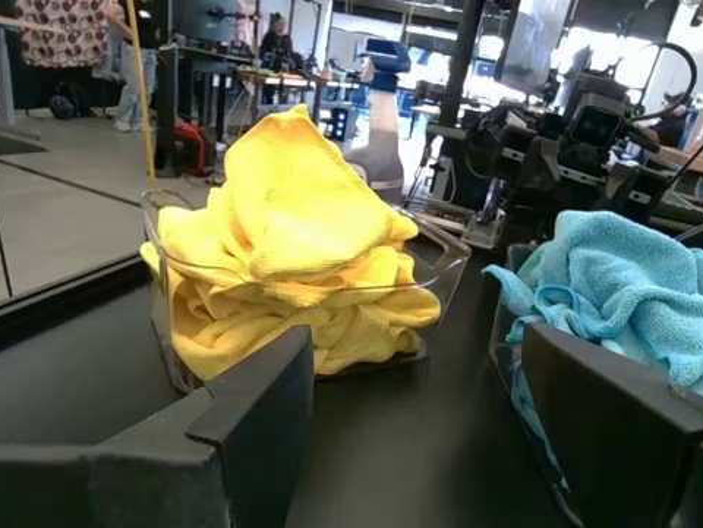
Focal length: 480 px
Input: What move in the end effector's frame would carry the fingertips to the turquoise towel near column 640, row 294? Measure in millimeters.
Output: Shift 150 millimeters right, 55 millimeters down and 165 millimeters forward.
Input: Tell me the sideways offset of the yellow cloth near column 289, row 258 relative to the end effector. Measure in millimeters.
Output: 63 millimeters left, approximately.
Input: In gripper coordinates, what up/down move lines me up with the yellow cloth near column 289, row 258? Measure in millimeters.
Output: The gripper's vertical error to the yellow cloth near column 289, row 258, expressed in its own frame, is 39 millimeters down.
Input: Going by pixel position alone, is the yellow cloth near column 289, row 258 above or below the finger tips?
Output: In the frame, the yellow cloth near column 289, row 258 is above the finger tips.
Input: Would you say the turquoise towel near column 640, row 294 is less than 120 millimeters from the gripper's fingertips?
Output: no
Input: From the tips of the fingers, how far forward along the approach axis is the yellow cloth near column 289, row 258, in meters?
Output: Approx. 0.183 meters.
